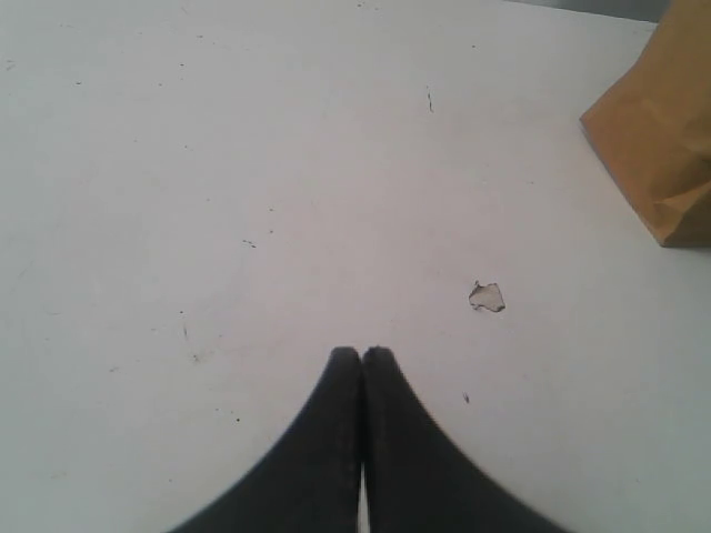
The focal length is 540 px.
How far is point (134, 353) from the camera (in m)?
0.260
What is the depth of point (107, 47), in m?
0.461
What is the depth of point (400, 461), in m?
0.074
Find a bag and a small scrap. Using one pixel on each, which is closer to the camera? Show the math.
Bag: at (648, 128), depth ≈ 36.5 cm
Small scrap: at (484, 297), depth ≈ 31.5 cm
Comparison: 31.5 < 36.5
Closer to the camera: small scrap
